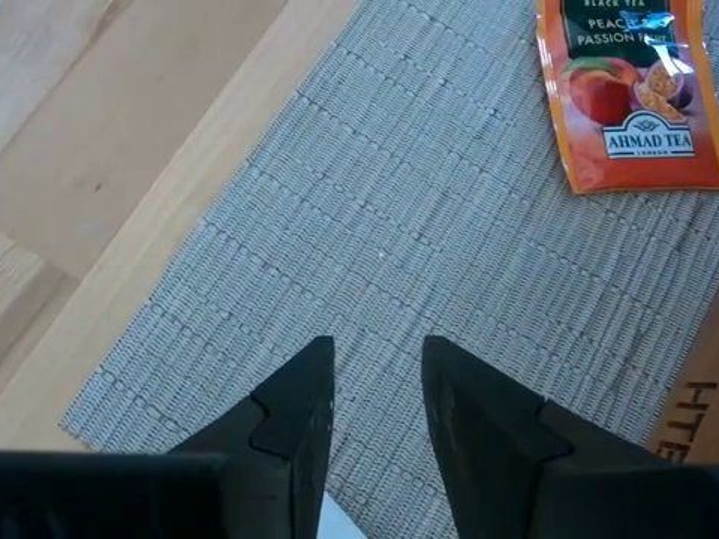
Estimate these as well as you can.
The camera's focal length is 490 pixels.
Estimate the camera's range to the point at (271, 129). (Unit: cm) Just the number.
16.6
Camera-wise, the peach tea sachet seen at (629, 98) or the point at (141, 114), which is closer?
point at (141, 114)
How far are the point at (141, 114) and the grey mat seen at (438, 225) from each other (cm)? Just the number.
10.8
Give me the range from the camera to the grey mat seen at (438, 225). (Unit: cm) Just the number.
16.8
